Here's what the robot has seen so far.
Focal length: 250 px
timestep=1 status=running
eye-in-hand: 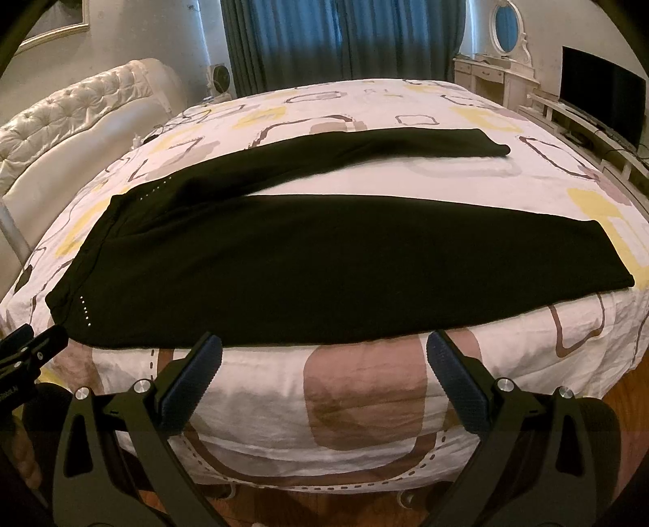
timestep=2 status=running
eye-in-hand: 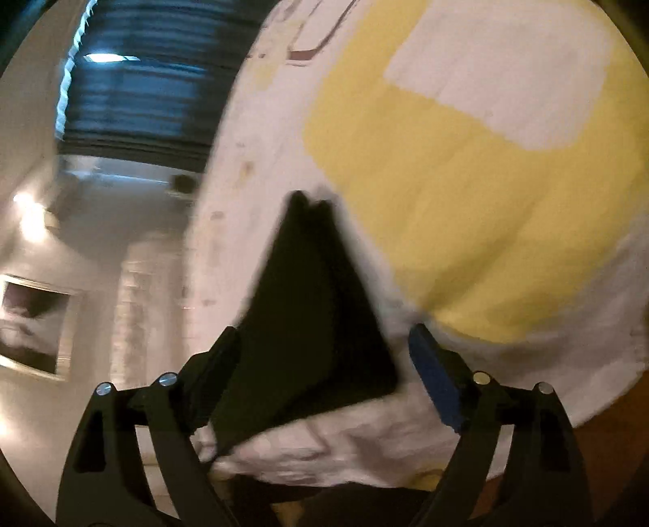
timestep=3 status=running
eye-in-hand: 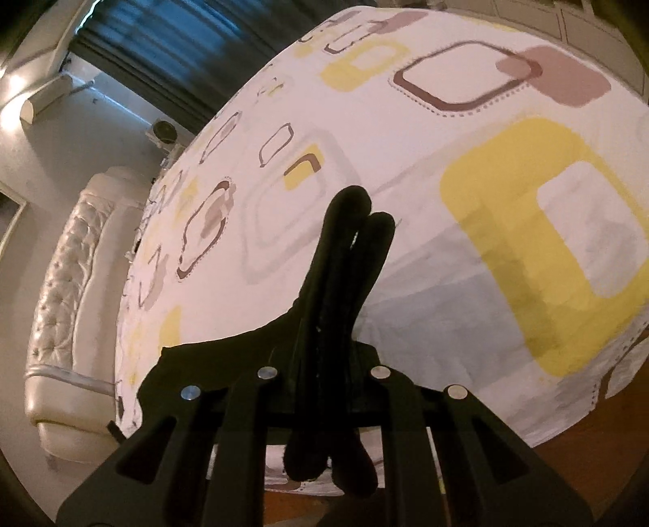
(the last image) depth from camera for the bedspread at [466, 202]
Roughly 21.1cm.
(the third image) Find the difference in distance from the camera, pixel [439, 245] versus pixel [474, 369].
Roughly 5.2cm.
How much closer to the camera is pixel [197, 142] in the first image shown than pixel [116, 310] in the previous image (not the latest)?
82.2cm.
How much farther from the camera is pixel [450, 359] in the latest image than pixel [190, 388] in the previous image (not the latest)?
11.2cm.
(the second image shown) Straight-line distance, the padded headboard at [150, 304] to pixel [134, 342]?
Roughly 31.5cm.
